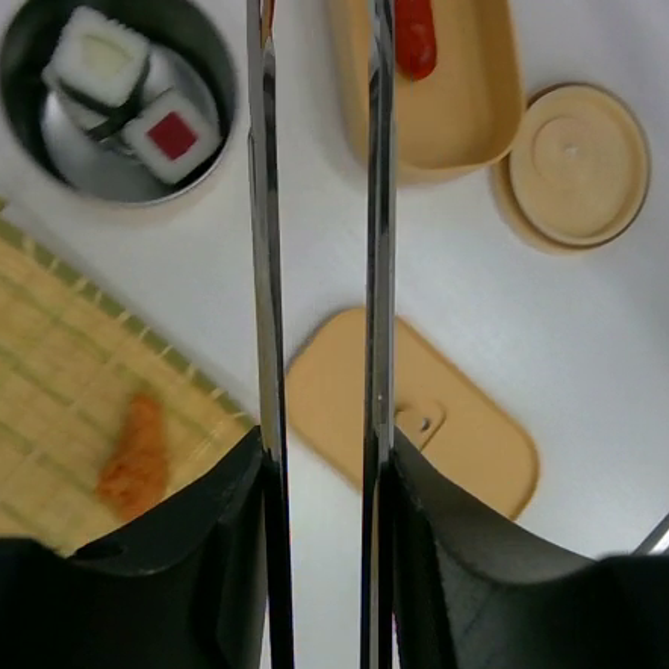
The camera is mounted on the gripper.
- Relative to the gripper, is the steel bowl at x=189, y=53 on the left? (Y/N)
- Y
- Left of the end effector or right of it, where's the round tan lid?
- Hmm, right.
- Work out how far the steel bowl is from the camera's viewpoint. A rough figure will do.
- Estimated at 0.33 meters.
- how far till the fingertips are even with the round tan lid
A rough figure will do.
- 0.28 meters along the approach axis.
